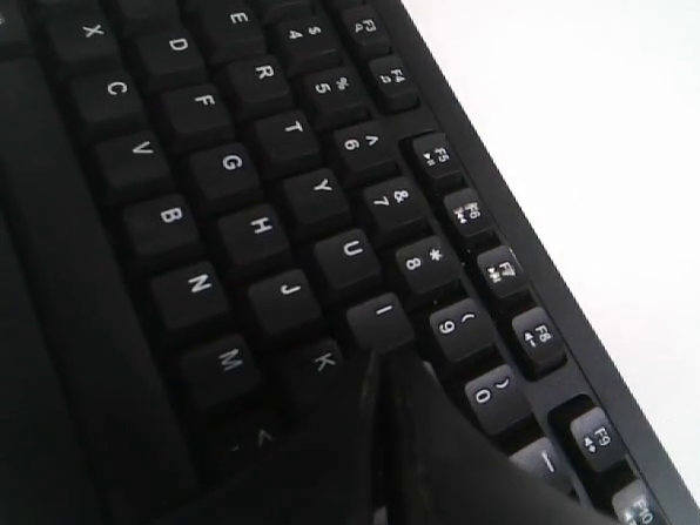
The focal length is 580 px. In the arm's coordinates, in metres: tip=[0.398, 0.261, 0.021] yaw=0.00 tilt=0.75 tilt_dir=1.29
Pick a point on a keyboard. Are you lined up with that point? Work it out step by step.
Keyboard: at (254, 193)
Where the gripper would land if lowered vertically: (364, 425)
Offset right in the picture ≈ -0.029 m
Offset up in the picture ≈ 0.057 m
Picture right, in the arm's axes = (cos(yaw), sin(yaw)) = (cos(0.00), sin(0.00)) = (1.000, 0.000)
Picture up, in the arm's axes = (-sin(yaw), cos(yaw)) = (0.000, 1.000)
Move = offset right · picture right + offset up · picture up = -0.029 · (1.000, 0.000) + 0.057 · (0.000, 1.000) = (-0.029, 0.057) m
Goal = tip + move = (0.398, 0.261) + (-0.029, 0.057) = (0.369, 0.318) m
Distance to move = √((-0.029)² + 0.057²) = 0.064 m
Lined up (within 0.02 m)? 0.064 ≥ 0.02, so no
